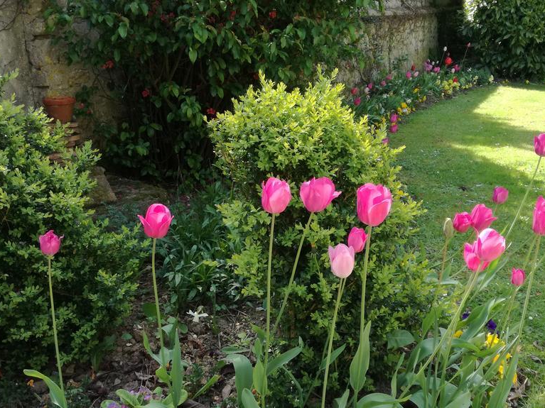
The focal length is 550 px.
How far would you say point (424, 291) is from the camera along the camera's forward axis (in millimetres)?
2109

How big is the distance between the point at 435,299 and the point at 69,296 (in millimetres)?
1552

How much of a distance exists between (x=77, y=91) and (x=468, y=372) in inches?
146

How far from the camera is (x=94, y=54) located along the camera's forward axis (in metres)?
4.23

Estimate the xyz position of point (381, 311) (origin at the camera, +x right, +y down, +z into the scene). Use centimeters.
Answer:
(40, 40, 203)

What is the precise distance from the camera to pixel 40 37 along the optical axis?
13.6ft

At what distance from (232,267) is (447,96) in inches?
279

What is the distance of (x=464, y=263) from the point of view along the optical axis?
131 inches

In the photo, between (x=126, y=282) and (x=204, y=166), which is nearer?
(x=126, y=282)

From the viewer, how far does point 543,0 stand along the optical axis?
9795 millimetres

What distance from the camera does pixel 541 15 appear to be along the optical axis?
989 centimetres

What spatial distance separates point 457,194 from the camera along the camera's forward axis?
477cm

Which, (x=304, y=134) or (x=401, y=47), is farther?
(x=401, y=47)

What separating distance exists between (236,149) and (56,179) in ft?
2.50

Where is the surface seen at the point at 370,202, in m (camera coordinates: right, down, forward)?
(0.26, 0.00, 1.46)

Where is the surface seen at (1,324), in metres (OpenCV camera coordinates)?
(-1.05, 0.47, 2.15)

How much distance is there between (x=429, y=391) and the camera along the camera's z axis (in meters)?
1.97

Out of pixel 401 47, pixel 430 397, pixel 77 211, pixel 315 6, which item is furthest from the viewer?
pixel 401 47

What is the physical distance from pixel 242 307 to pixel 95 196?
159 cm

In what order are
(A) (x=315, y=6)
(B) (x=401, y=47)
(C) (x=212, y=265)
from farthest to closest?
(B) (x=401, y=47)
(A) (x=315, y=6)
(C) (x=212, y=265)

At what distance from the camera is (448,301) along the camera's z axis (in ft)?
7.26

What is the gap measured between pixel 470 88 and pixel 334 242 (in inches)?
343
